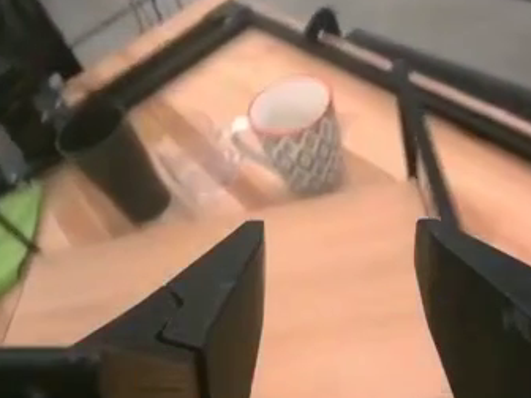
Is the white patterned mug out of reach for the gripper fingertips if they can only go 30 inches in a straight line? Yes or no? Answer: no
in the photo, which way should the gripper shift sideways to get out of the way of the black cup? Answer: right
